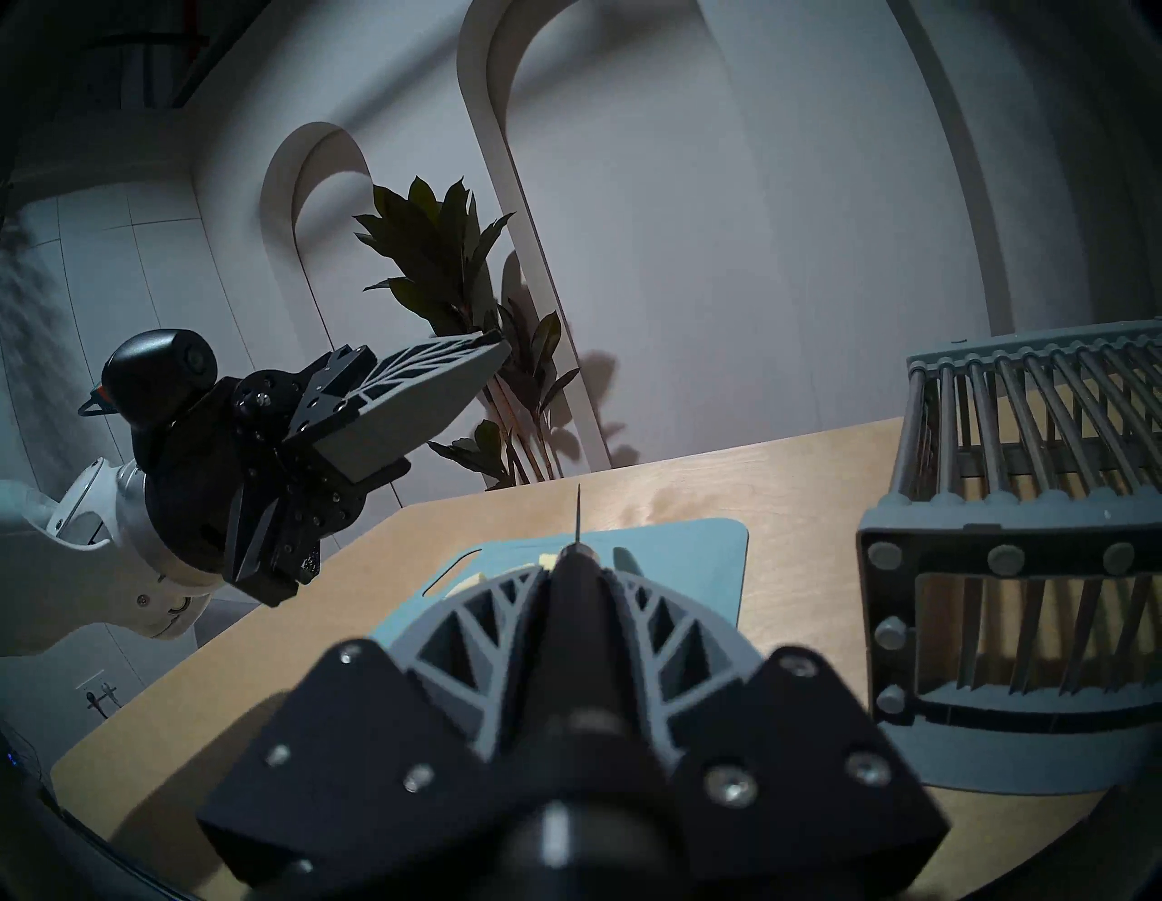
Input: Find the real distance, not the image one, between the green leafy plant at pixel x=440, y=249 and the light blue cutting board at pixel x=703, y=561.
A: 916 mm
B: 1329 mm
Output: B: 1329 mm
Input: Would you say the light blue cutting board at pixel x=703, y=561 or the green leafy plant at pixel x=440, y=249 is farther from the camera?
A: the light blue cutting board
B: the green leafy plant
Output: B: the green leafy plant
